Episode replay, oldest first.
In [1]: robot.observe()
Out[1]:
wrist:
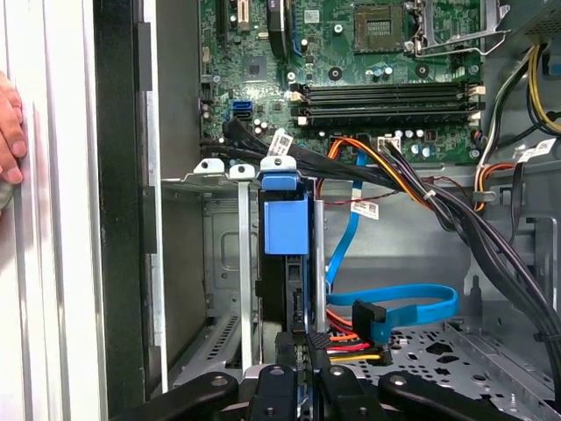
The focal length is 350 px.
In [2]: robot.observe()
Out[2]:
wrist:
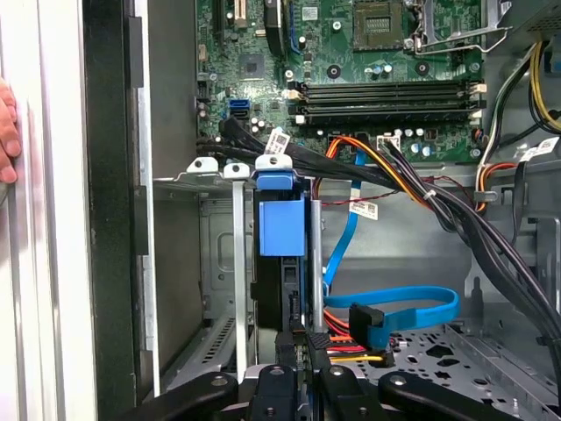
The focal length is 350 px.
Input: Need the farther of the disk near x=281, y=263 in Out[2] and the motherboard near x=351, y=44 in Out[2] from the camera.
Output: the motherboard
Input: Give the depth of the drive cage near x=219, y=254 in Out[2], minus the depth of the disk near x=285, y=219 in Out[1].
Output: 15.4 cm
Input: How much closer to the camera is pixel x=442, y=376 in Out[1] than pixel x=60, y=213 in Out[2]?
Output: 10.9 cm
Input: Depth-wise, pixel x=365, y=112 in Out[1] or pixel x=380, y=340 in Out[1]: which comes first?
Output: pixel x=380, y=340 in Out[1]
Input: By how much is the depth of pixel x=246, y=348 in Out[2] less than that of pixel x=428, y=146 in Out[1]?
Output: 12.9 cm
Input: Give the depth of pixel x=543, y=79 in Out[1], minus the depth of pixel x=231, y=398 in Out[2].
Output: 20.0 cm
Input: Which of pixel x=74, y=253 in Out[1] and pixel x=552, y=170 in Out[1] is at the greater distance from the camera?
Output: pixel x=74, y=253 in Out[1]
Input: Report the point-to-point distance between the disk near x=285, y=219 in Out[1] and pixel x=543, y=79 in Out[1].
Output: 29.4 cm
